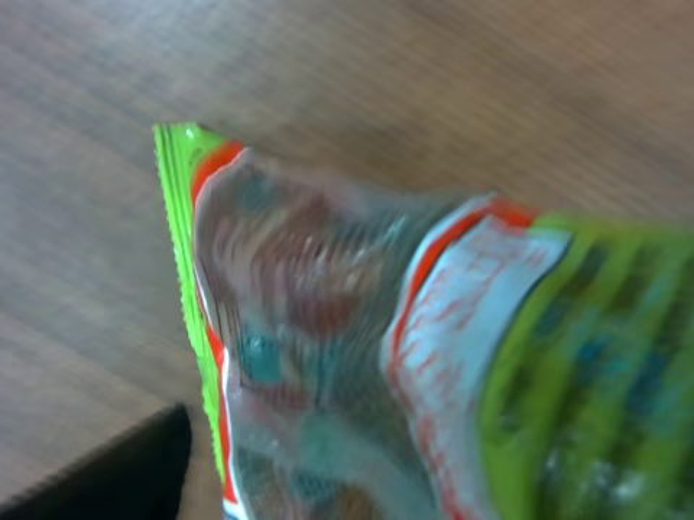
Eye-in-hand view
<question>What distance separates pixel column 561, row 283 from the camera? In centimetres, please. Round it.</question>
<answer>11 centimeters from the camera.</answer>
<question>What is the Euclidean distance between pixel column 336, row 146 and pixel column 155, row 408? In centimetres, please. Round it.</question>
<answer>Straight line: 10 centimeters.</answer>
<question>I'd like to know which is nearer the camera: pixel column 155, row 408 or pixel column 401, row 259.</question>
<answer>Going with pixel column 401, row 259.</answer>
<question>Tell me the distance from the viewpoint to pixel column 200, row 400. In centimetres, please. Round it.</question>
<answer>Looks like 15 centimeters.</answer>
